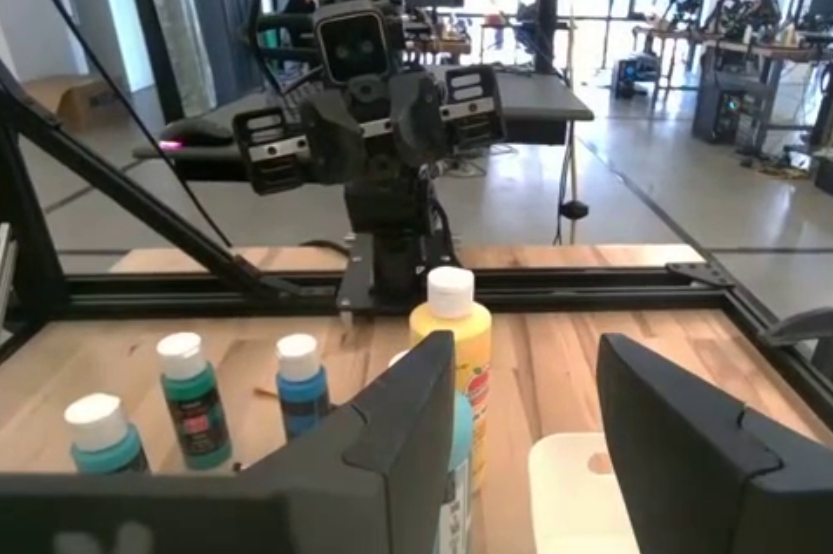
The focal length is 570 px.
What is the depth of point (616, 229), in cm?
320.3
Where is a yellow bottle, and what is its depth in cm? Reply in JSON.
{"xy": [448, 312], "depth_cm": 32.2}
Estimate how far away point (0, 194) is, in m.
0.515
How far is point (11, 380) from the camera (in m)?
0.491
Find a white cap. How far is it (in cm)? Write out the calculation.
Position in the image: (93, 415)
Endpoints: (87, 396), (105, 447)
Span in pixels = sqrt((105 - 87)^2 + (447 - 396)^2) = 54 px
Real span: about 3.1 cm
Distance from the camera = focal length * real span / span in pixels = 570 * 3.1 / 54 = 32.7 cm
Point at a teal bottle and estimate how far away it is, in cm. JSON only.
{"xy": [190, 385], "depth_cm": 37.5}
